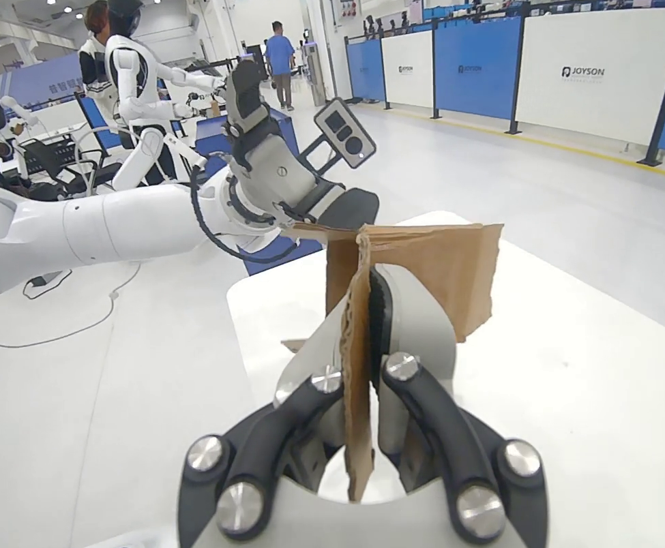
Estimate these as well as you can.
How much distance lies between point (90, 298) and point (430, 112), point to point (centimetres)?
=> 514 centimeters.
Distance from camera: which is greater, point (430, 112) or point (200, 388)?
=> Point (430, 112).
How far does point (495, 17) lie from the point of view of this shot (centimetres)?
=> 349 centimeters.
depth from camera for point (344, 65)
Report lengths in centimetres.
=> 589 centimeters.
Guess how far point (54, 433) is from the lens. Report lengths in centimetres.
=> 127 centimeters.
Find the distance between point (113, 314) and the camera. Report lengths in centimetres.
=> 190 centimeters.
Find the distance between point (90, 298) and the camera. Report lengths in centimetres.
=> 211 centimeters.
